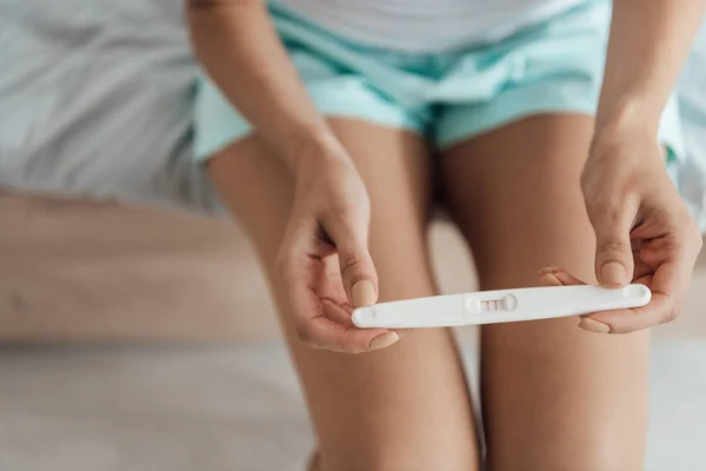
Query: Using depth, how far is pixel [633, 95] from the white plastic test stick at [499, 306]?
Result: 15 centimeters.
Query: Using depth, how far is pixel [633, 115] from pixel [524, 85]?
Result: 10 centimeters.
Query: From the camera's point of view, which is nearer: pixel [524, 85] or the white plastic test stick?
Result: The white plastic test stick.
Query: For this image, determine the depth of pixel [291, 4].
Result: 75 centimeters.
Query: Are the camera and pixel [633, 115] less than 100 centimeters apart? Write 1 for yes and 0 for no.
Result: 1
Query: Report the depth value at pixel [633, 95].
Result: 65 centimeters.
